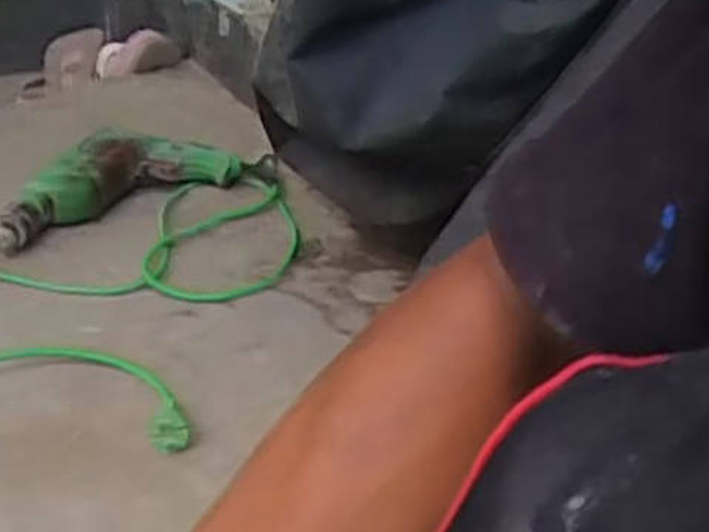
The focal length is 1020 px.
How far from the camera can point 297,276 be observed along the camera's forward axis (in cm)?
104.7

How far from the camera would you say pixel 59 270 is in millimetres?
1045

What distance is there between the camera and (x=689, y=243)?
0.299m

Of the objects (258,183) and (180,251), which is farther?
(258,183)

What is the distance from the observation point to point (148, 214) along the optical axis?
1121 mm

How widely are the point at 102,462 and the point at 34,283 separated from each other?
27.5cm

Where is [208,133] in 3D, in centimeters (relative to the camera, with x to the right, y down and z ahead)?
(-19.1, -17.3, 131.3)

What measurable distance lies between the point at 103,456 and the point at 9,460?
71mm

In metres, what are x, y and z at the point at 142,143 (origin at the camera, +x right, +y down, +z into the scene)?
(-0.237, -0.136, 1.117)

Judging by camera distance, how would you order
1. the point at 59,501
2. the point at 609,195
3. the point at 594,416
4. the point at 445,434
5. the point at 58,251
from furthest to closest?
1. the point at 58,251
2. the point at 59,501
3. the point at 445,434
4. the point at 609,195
5. the point at 594,416

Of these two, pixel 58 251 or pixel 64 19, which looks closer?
pixel 58 251

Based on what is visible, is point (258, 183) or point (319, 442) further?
point (258, 183)

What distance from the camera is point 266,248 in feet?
3.572

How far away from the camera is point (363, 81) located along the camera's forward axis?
2.640 feet

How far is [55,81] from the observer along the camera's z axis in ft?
5.148

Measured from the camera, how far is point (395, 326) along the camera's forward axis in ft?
1.220

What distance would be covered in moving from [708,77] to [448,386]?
133 millimetres

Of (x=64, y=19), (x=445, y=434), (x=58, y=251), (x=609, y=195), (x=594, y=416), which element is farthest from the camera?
(x=64, y=19)

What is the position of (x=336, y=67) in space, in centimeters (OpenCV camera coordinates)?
(-1.5, -15.9, 80.9)

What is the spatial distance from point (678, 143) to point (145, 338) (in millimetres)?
687

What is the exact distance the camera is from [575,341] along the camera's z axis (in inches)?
13.22

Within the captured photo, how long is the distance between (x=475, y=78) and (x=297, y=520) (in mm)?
501

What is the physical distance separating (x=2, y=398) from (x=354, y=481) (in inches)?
22.75
